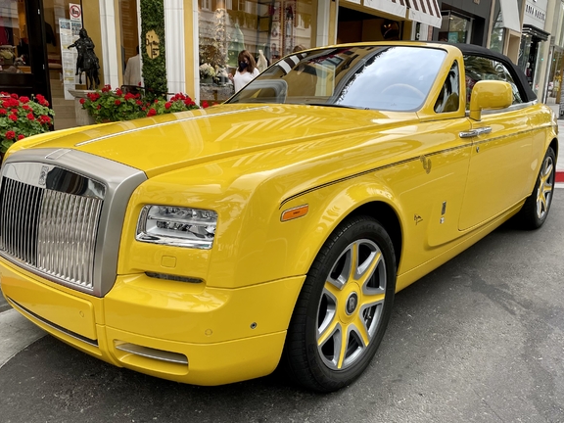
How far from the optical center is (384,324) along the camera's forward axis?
268cm

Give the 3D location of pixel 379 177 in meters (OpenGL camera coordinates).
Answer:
(0.47, 0.16, -2.47)

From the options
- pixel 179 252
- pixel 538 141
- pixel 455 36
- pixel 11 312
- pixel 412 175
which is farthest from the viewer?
pixel 455 36

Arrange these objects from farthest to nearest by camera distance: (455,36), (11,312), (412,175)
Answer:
(455,36)
(11,312)
(412,175)

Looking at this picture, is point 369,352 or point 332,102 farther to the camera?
point 332,102

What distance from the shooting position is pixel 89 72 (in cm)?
974

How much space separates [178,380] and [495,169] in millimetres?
2719

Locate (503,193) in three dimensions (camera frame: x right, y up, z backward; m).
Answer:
(1.69, 0.14, -3.89)

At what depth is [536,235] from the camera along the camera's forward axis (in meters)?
5.07

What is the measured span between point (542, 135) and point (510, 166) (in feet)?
3.39

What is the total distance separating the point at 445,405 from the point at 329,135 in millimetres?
1385

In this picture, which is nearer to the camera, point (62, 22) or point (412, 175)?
point (412, 175)

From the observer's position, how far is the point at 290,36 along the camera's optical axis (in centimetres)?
1199

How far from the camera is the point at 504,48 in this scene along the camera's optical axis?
21.5 metres

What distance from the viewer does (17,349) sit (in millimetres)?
2777

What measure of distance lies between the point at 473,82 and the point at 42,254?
3.25 m

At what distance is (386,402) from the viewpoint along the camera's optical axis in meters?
2.37

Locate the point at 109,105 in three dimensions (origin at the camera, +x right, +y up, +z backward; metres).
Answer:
(-2.75, 1.69, -8.03)

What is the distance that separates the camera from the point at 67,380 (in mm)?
2468

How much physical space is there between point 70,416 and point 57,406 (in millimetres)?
110

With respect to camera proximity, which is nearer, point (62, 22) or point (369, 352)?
point (369, 352)

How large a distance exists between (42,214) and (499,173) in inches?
121

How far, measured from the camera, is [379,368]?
265cm
